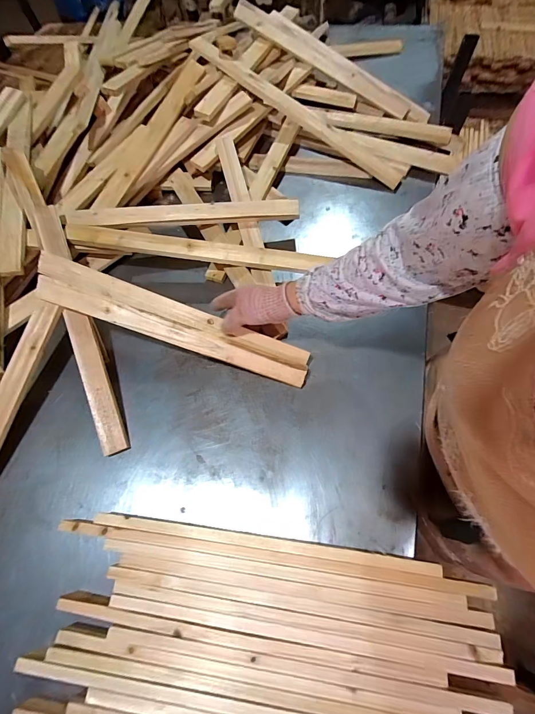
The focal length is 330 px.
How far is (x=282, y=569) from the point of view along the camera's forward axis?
44.5 centimetres

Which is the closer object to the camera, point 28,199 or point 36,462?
point 36,462

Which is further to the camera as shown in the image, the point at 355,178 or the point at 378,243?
the point at 355,178

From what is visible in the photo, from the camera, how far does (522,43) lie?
1.490m

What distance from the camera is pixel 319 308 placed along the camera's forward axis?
0.489 m

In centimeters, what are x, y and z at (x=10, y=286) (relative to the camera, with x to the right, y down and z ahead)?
(-51.5, -14.1, 66.3)

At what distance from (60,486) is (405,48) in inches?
55.15

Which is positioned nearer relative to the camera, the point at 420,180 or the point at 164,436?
the point at 164,436

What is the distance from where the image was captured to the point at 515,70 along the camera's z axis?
148.7 centimetres

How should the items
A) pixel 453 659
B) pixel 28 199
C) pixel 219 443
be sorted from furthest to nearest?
pixel 28 199 → pixel 219 443 → pixel 453 659

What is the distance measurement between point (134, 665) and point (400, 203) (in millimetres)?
917

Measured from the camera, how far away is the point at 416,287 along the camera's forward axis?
369 millimetres

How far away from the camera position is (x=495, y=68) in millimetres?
1503

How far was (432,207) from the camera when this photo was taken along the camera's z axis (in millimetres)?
304

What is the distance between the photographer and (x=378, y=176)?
775mm

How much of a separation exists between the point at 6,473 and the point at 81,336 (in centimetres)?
25.4

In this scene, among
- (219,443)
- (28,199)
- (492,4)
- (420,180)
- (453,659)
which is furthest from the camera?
(492,4)

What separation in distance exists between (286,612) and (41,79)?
5.035ft

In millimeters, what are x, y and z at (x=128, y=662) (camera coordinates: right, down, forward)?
(-173, 380, 412)

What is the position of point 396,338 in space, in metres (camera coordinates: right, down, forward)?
(0.237, -0.034, 0.610)

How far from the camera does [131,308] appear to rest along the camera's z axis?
57.9 cm

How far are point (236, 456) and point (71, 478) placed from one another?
0.279 metres

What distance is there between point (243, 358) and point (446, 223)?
37.7 cm
